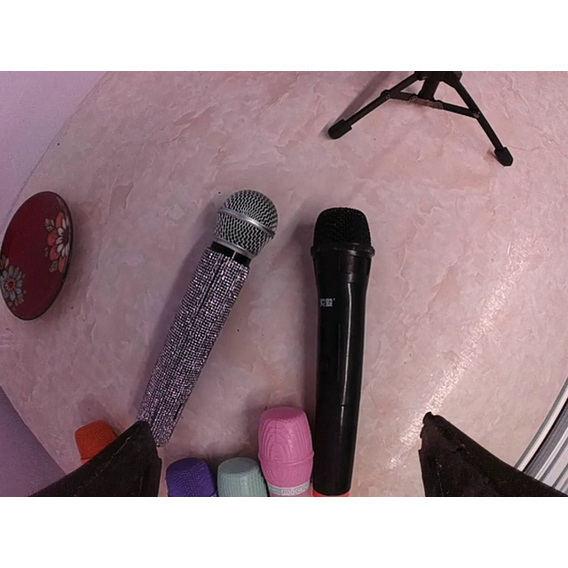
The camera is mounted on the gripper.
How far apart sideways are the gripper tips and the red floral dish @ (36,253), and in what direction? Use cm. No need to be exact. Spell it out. Left by thirty-one centimetres
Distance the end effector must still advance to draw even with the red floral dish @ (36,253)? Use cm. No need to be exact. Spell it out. Twenty-three centimetres
